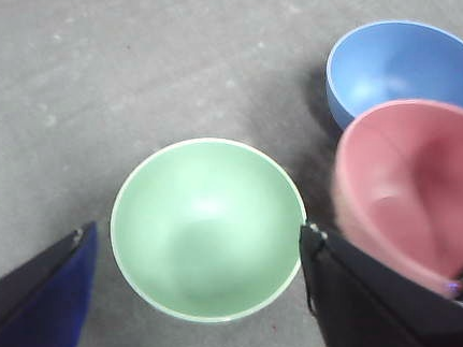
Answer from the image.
Q: Do we move right or left to line up with the blue bowl at (386, 61)?
A: right
Q: how far the green bowl at (208, 213) from gripper fingers
(in cm) Digits only.
A: 31.5
Q: I'd like the distance from the camera to the blue bowl at (386, 61). (in cm) Digits only.
A: 51.6
